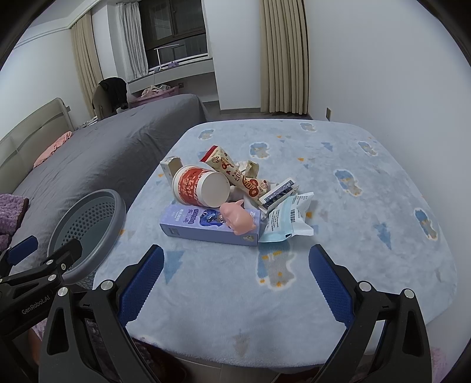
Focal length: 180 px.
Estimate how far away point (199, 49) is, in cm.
209.5
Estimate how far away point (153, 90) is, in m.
1.99
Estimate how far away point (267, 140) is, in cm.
49.0
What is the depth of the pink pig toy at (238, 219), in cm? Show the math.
True size ≈ 4.4 cm
Opposite edges: (229, 202), (246, 233)
Size in pixels = √((246 - 229)² + (233 - 202)²) = 35 px
Distance = focal length · true size / size in pixels = 180 · 4.4 / 35 = 22.6 cm
